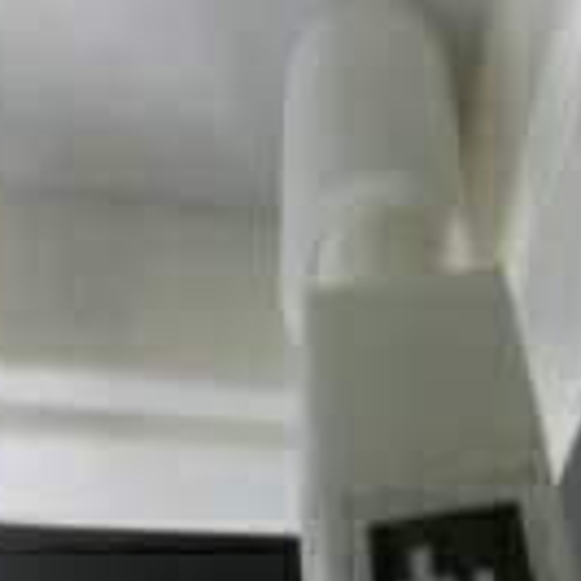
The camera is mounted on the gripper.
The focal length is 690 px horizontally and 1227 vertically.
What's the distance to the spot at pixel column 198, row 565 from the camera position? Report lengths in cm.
22.8
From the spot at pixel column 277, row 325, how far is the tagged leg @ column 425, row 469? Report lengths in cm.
5.3
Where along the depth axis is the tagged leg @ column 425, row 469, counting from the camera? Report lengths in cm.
9.2
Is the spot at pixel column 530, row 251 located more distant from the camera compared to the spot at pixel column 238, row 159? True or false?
false
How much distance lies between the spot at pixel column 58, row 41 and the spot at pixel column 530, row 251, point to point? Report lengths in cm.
8.8
